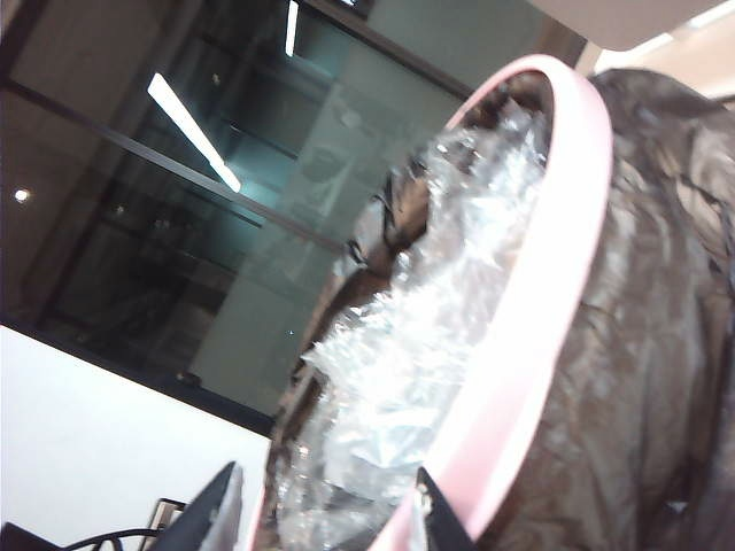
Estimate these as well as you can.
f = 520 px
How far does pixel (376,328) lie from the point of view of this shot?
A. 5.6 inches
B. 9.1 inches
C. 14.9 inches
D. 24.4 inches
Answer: B. 9.1 inches
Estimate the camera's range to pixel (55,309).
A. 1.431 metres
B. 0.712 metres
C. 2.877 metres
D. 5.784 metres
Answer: C. 2.877 metres
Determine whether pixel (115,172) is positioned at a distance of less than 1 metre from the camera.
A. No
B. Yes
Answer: A. No
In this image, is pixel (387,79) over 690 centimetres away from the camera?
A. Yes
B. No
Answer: B. No
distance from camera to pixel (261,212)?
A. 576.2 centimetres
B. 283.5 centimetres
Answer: B. 283.5 centimetres
